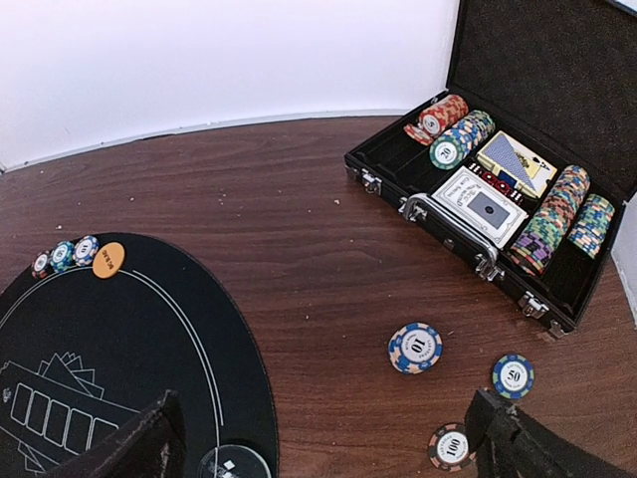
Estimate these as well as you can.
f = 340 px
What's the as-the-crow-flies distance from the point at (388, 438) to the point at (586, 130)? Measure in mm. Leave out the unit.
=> 396
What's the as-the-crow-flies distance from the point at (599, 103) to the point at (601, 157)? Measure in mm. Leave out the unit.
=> 70
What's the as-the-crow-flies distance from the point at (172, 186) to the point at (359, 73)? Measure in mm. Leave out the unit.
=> 299
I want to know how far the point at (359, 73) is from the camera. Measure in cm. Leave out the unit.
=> 43.3
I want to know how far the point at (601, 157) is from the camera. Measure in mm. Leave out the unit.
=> 306
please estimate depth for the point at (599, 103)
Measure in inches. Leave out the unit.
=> 10.7
